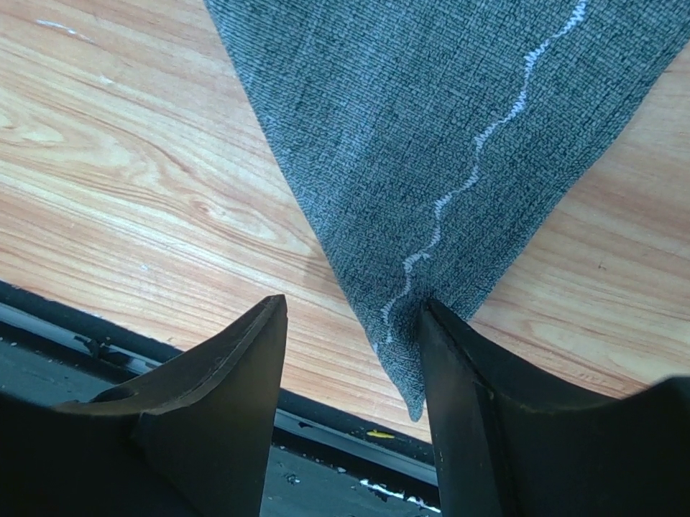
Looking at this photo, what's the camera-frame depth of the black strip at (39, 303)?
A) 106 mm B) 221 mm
B) 221 mm
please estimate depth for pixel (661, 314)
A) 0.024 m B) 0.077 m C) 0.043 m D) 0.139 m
D) 0.139 m
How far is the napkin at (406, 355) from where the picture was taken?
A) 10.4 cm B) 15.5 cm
B) 15.5 cm
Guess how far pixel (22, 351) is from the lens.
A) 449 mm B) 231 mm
B) 231 mm
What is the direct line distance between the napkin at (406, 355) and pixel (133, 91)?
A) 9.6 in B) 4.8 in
B) 4.8 in
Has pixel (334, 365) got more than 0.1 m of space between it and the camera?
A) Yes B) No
A) Yes
